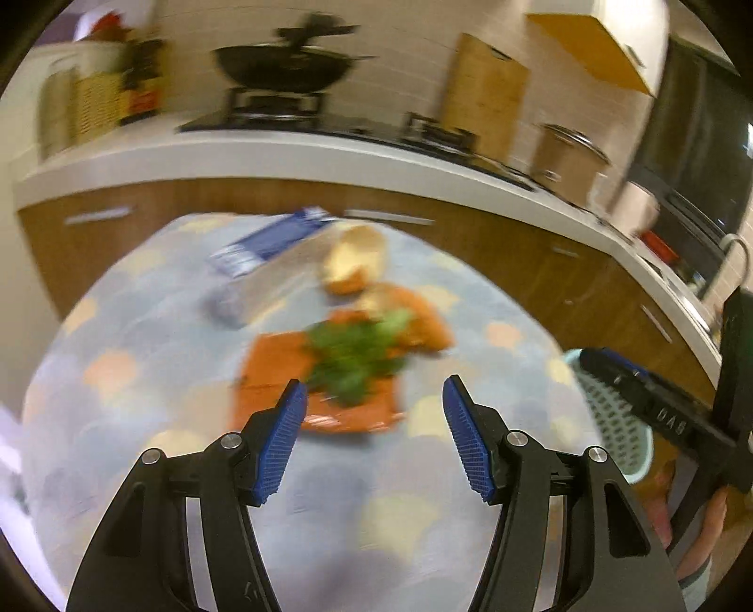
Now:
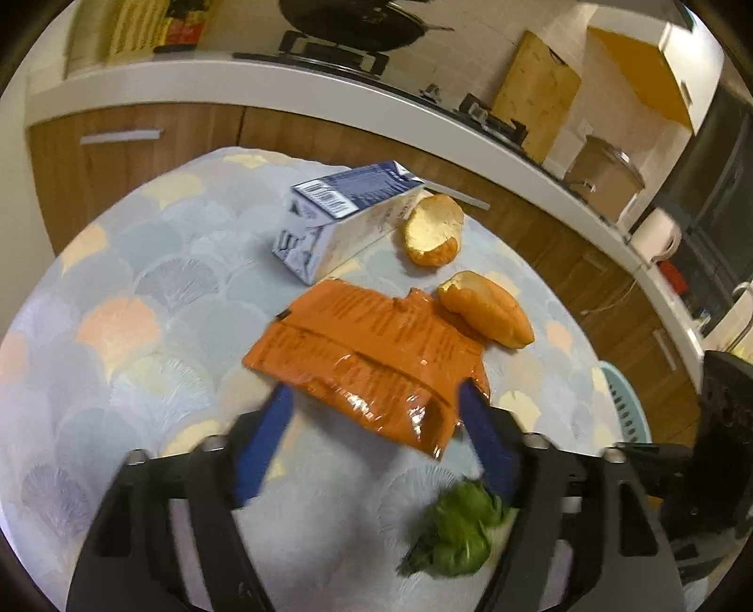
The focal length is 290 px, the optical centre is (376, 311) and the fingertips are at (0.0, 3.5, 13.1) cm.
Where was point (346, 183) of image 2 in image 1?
[261, 239]
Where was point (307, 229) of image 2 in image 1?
[228, 284]
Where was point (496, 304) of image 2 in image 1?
[405, 319]
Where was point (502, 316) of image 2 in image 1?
[412, 328]
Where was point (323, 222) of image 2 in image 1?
[235, 279]
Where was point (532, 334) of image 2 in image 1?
[449, 341]
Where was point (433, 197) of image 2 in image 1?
[352, 229]
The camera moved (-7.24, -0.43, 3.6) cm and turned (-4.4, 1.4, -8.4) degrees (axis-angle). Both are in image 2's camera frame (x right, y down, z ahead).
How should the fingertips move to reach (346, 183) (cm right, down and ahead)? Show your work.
Same point in image 1: (261, 239)
Lens distortion: too large to triangulate
Depth by eye ≈ 17.4 cm
Right of the camera ≈ -2.0 cm
Down from the camera ≈ -8.3 cm
Offset = (right, down, depth) − fingertips = (-2.0, -8.3, 17.4) − (0.0, 3.5, 13.1) = (-2.0, -11.8, 4.3) cm
Between the fingers? no
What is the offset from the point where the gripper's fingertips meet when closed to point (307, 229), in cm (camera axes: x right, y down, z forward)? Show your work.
Same point in image 1: (228, 284)
Lens distortion: too large to triangulate
Depth by eye ≈ 15.8 cm
Right of the camera ≈ -4.0 cm
Down from the camera ≈ -4.7 cm
Offset = (right, down, depth) − fingertips = (-4.0, -4.7, 15.8) − (0.0, 3.5, 13.1) = (-4.0, -8.2, 2.7) cm
Between the fingers? no
